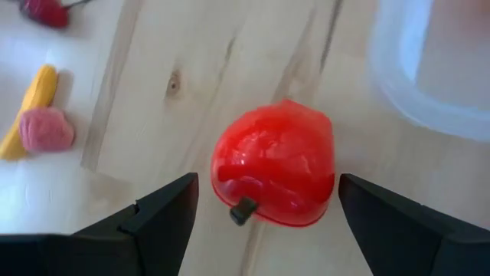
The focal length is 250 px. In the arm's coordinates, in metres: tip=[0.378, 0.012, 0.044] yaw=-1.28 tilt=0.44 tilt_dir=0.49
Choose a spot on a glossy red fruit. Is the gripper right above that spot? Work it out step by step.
Glossy red fruit: at (272, 161)
Spot straight below the gripper: (269, 184)
Offset right in the picture ≈ 0.001 m
Offset up in the picture ≈ 0.010 m
Picture right, in the arm's axes = (cos(yaw), sin(yaw)) = (cos(-1.28), sin(-1.28)) = (0.287, -0.958)
Picture up, in the arm's axes = (-sin(yaw), cos(yaw)) = (0.958, 0.287)
Move = offset right × picture right + offset up × picture up = 0.001 × (0.287, -0.958) + 0.010 × (0.958, 0.287) = (0.010, 0.002) m
Target = tip + move = (0.378, 0.012) + (0.010, 0.002) = (0.388, 0.014) m
Distance to move = √(0.010² + 0.002²) = 0.010 m
Lined up (within 0.02 m)? 0.010 < 0.02, so yes
